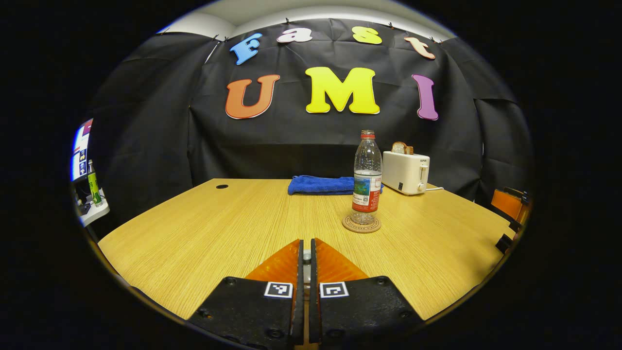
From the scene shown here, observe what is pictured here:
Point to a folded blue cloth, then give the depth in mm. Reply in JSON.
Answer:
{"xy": [320, 185], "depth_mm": 519}

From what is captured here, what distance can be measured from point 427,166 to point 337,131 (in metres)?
0.398

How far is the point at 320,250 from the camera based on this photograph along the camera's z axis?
0.420 feet

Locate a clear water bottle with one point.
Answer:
[366,180]

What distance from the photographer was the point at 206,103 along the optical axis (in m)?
0.635

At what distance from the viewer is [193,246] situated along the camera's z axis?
0.192 meters

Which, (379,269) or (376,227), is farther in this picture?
(376,227)

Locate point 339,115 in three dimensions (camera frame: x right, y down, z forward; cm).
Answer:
(13.1, -31.5, 62.3)

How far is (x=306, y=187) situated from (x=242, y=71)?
2.759ft

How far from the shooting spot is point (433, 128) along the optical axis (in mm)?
554

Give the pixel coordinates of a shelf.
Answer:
(93, 207)

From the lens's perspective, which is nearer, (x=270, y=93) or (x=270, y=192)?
(x=270, y=192)

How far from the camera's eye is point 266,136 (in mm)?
658

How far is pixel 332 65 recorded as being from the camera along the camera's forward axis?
0.579 metres

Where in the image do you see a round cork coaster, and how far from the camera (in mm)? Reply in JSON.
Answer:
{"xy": [361, 228], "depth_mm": 287}

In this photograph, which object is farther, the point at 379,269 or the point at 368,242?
the point at 368,242

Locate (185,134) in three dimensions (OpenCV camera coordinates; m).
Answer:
(-0.693, -0.279, 0.621)

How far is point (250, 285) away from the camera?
6.4cm

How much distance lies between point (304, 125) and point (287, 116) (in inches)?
3.64

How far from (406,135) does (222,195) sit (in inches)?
31.85

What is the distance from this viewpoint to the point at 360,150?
282mm

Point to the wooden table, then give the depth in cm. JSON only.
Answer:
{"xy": [203, 228], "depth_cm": 25.4}

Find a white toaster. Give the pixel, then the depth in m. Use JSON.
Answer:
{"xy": [406, 171], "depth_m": 0.452}
